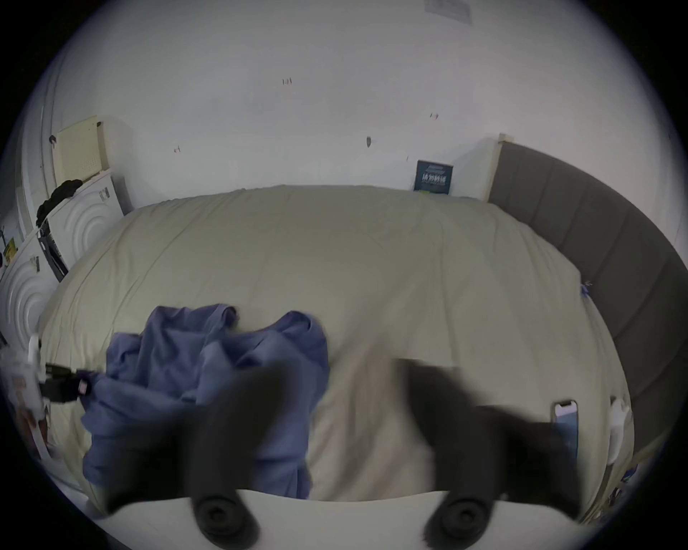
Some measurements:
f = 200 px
Q1. At what distance from the camera does point (378,221) appear? Reply in plain English.
A1. Approximately 0.510 m.

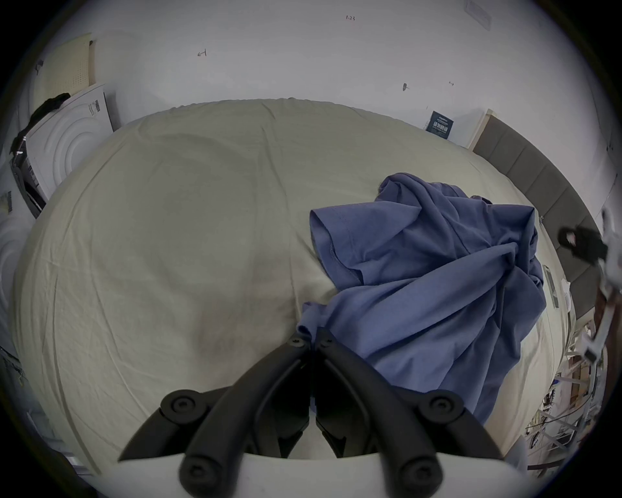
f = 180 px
Q2. At what distance from the camera does point (374,270) appear? Reply in plain English.
A2. Approximately 0.153 m.

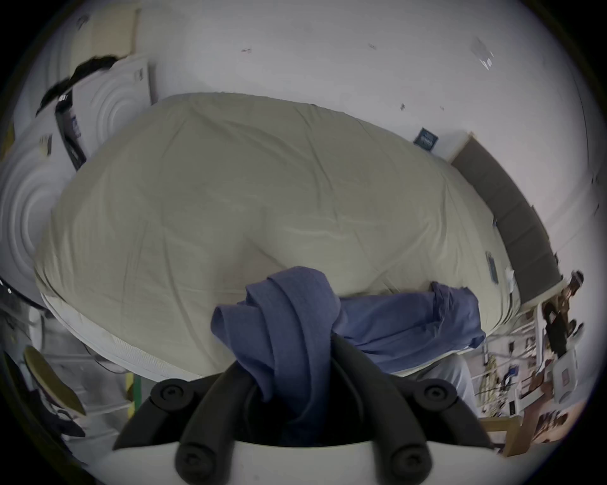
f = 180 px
Q3. At what distance from the camera does point (160,301) appear? Reply in plain English.
A3. Approximately 0.226 m.

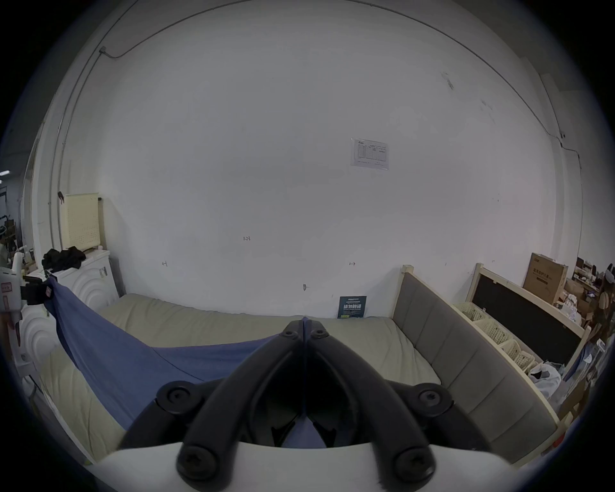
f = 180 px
Q4. At what distance from the camera does point (358,278) appear? Reply in plain English.
A4. Approximately 1.074 m.

